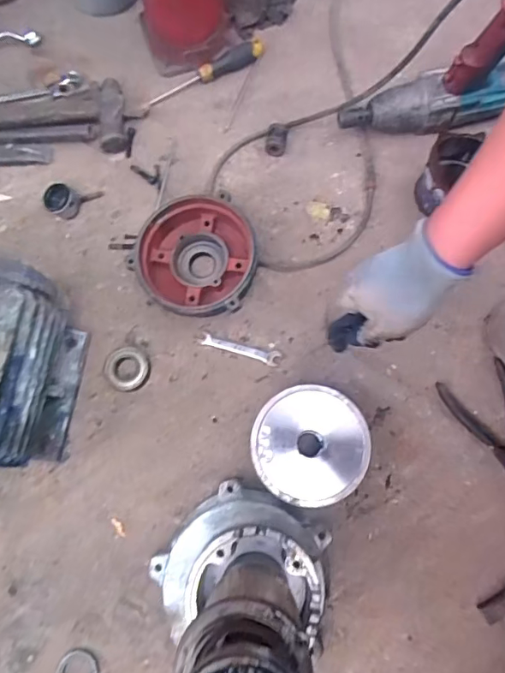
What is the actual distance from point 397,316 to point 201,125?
523 mm

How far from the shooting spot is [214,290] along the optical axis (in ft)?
2.21

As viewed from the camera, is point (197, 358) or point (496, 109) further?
point (496, 109)

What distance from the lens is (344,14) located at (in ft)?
2.81

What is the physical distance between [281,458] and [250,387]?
0.369 ft

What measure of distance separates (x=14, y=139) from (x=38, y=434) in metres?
0.47

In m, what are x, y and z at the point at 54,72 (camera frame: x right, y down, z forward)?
(-0.338, -0.450, 0.832)

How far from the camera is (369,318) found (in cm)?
48.2

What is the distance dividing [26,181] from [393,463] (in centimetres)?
69.3

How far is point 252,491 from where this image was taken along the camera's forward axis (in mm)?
609

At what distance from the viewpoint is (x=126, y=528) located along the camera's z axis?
615 mm

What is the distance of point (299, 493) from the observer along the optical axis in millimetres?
569

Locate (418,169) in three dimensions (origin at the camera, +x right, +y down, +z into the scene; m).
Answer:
(0.259, -0.262, 0.763)

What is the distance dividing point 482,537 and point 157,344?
486 mm

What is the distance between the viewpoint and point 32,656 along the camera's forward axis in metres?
0.58

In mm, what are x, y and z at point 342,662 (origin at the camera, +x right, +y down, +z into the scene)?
(106, 381, 571)

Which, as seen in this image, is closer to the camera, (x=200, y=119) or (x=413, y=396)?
(x=413, y=396)

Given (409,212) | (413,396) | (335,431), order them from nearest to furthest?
(335,431), (413,396), (409,212)

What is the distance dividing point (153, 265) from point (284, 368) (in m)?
0.24

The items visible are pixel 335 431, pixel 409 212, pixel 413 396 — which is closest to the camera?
pixel 335 431

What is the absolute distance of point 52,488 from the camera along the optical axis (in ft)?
2.08

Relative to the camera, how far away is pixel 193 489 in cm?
62.8
